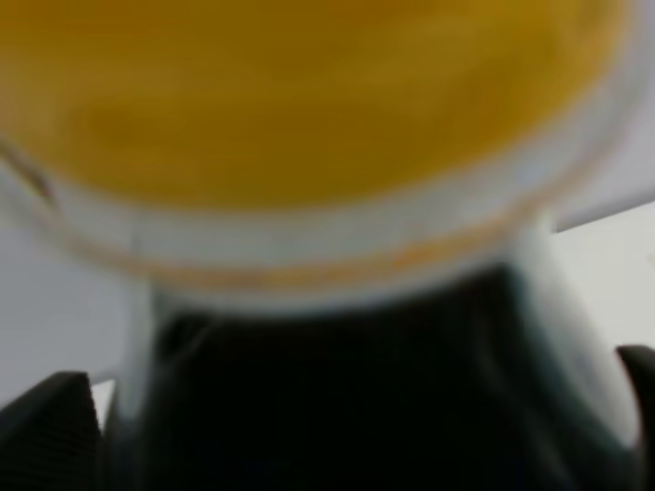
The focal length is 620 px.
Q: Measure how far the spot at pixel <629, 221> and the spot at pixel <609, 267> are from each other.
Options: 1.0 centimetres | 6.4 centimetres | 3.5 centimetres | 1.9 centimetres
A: 3.5 centimetres
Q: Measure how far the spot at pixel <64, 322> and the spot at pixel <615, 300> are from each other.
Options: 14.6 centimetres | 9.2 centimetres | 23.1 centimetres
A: 23.1 centimetres
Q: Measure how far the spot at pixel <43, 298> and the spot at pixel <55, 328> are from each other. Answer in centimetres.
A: 1.5 centimetres
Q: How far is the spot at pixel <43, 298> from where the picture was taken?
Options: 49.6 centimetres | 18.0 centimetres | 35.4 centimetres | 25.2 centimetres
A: 25.2 centimetres
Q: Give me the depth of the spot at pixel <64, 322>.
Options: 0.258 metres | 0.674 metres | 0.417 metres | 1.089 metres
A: 0.258 metres
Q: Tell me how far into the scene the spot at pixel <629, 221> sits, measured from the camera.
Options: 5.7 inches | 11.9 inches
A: 11.9 inches
